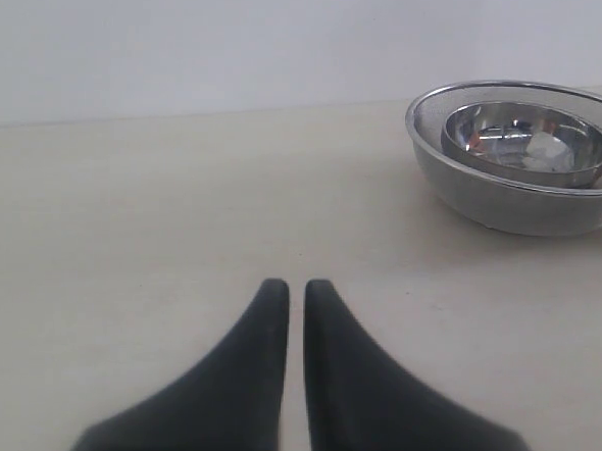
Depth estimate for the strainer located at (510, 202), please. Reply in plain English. Measured from the camera, the strainer located at (510, 202) is 37.8 cm away.
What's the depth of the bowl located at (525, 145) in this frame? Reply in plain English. In camera coordinates, the bowl located at (525, 145) has a depth of 48.2 cm.
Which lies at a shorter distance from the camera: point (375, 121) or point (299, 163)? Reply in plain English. In the depth comparison of point (375, 121) and point (299, 163), the closer one is point (299, 163).
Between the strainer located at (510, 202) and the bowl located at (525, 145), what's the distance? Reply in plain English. Measured in 3D, the distance from the strainer located at (510, 202) to the bowl located at (525, 145) is 13.4 cm.
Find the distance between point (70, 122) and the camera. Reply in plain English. The z-distance from the camera to point (70, 122) is 66.8 cm.
